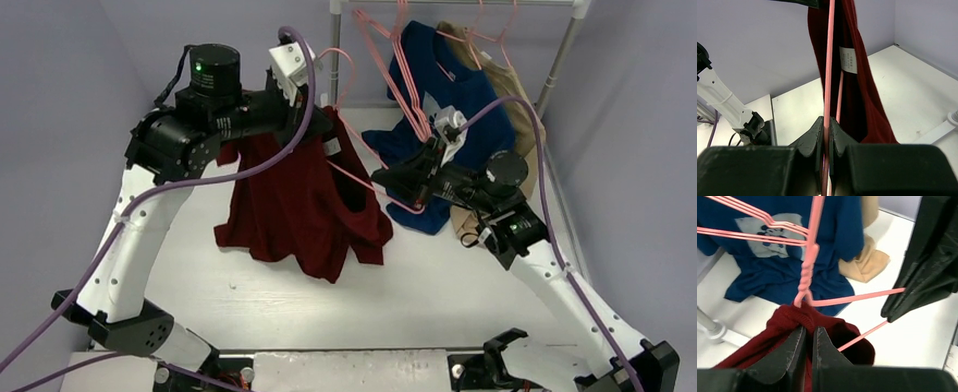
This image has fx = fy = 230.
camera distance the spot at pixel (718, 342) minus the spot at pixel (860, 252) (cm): -9.8
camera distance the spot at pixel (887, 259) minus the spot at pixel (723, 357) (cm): 10.1
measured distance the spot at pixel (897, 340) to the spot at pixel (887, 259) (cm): 23.3
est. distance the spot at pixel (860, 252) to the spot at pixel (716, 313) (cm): 44.7
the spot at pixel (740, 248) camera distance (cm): 65.4
